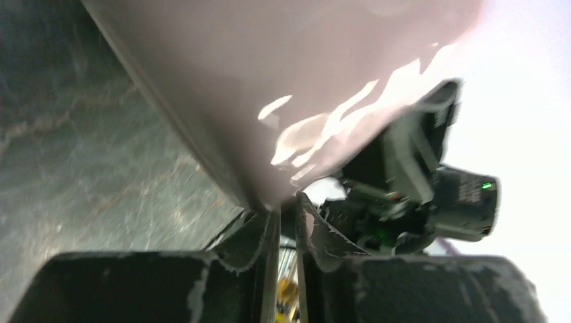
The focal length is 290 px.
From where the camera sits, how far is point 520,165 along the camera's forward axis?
0.59 metres

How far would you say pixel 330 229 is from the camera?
97mm

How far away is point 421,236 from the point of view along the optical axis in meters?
0.29

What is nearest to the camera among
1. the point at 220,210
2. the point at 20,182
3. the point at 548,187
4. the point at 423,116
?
the point at 20,182

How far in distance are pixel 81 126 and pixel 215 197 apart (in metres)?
0.14

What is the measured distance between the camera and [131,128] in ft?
0.40

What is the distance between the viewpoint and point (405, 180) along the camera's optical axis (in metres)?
0.18

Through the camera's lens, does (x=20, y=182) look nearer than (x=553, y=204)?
Yes

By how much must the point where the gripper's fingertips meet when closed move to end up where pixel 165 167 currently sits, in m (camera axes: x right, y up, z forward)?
(-0.065, 0.016, 0.007)

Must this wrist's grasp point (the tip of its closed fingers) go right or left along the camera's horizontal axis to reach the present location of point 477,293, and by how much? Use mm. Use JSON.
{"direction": "right", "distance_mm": 22}

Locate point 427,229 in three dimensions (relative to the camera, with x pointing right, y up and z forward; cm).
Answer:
(13.4, -6.6, 28.4)

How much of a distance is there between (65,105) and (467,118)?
0.67 metres

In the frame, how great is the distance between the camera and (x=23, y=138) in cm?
8.4

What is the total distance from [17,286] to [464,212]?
29.3cm

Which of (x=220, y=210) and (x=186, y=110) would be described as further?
(x=220, y=210)

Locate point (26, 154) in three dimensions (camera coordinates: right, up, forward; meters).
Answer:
(-0.079, 0.002, 0.086)

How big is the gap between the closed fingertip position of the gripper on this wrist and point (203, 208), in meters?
0.10

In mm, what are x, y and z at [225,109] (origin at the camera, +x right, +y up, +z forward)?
(-21, 17, 94)

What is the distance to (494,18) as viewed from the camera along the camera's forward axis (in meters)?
0.53

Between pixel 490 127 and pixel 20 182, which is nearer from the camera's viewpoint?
pixel 20 182

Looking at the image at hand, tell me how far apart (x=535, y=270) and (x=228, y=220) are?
723 millimetres

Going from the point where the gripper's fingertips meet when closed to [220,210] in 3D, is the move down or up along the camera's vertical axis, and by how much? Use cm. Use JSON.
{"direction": "down", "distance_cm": 2.4}

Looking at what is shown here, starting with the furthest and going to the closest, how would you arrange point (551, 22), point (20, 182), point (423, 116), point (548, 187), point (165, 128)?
point (548, 187), point (551, 22), point (423, 116), point (165, 128), point (20, 182)

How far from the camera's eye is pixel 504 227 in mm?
633

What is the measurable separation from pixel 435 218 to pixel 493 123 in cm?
43.8

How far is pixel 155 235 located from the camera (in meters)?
0.17
